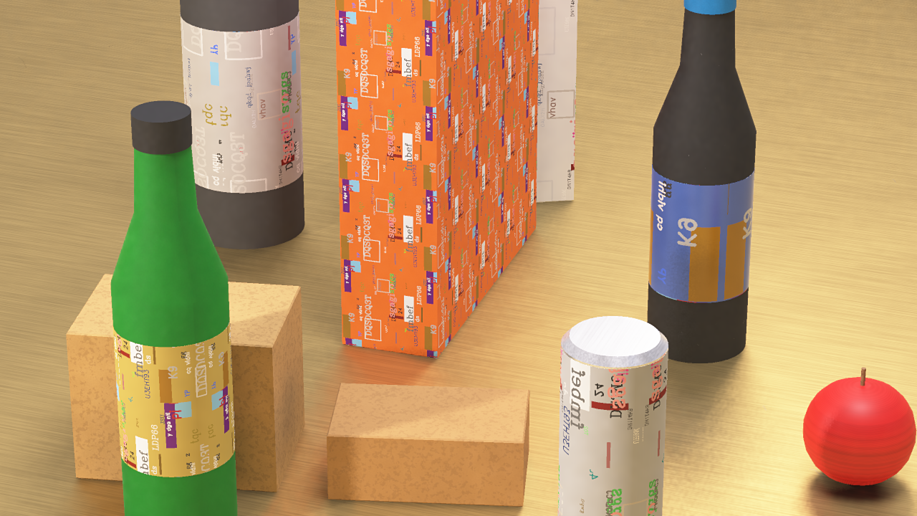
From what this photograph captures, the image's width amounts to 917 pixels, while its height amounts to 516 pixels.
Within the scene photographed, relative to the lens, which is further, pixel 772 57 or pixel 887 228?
pixel 772 57

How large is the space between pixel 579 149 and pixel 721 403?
394 millimetres

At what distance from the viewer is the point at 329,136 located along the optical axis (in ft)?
6.220

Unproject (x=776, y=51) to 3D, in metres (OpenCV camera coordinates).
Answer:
(0.248, -0.161, 2.056)

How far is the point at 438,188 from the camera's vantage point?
60.17 inches

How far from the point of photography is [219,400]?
135.6 cm

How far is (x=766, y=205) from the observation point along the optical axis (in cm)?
178.2

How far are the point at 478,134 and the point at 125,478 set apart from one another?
0.341 meters

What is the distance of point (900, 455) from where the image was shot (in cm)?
141.0

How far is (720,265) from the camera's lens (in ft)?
5.057

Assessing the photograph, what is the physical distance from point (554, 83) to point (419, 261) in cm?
25.0

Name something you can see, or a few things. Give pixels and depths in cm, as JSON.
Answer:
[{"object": "bottle", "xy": [172, 335], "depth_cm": 132.6}]

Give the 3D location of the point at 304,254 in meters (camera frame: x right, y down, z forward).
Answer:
(-0.100, -0.002, 1.709)

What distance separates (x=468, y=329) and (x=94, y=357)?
28.5 cm

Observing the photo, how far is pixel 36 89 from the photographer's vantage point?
1.981 meters

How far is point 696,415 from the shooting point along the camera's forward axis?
1.507m

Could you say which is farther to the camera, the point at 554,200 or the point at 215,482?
the point at 554,200
